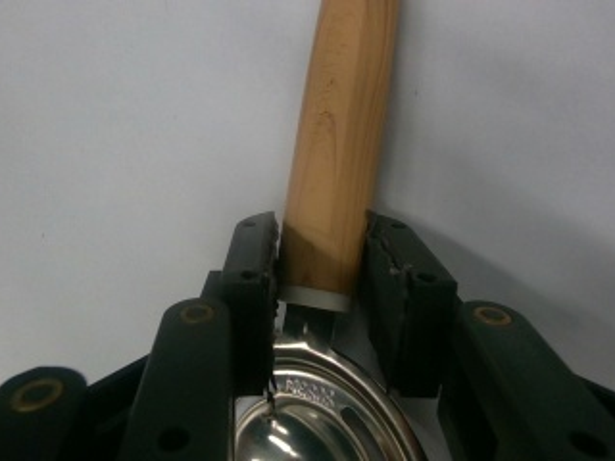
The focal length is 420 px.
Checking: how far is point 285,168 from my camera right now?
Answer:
12.3 centimetres
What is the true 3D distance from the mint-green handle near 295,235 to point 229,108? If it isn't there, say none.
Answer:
none
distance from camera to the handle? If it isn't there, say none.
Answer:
9.2 centimetres
